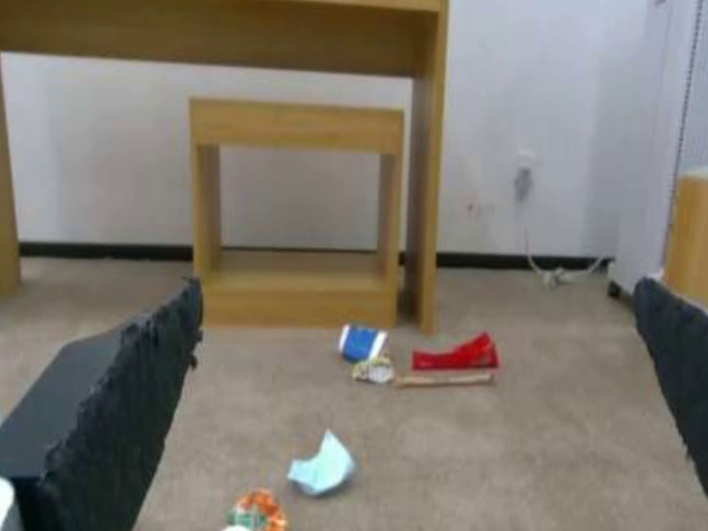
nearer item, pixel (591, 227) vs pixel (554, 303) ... pixel (554, 303)
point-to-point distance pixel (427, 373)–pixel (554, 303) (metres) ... 0.75
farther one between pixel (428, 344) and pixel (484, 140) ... pixel (484, 140)
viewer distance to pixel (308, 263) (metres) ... 1.71
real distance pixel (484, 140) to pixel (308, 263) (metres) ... 0.83
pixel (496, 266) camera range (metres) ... 2.12
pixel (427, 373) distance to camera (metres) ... 1.25
